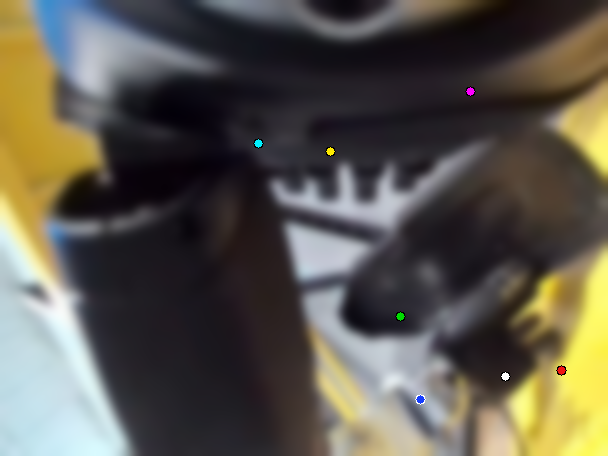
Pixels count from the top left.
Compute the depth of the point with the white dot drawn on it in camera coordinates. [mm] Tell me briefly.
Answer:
Maybe 259 mm.
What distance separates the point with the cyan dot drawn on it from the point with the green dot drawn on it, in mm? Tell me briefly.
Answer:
About 302 mm.
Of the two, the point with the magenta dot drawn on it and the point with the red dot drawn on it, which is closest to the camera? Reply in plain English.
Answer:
Should be the point with the magenta dot drawn on it.
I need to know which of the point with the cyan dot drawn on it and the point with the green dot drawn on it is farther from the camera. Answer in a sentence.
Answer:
The point with the green dot drawn on it, I'd say.
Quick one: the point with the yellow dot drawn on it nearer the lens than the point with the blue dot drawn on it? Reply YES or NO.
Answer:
YES
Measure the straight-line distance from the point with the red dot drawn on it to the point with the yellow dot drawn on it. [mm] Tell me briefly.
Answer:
approx 326 mm
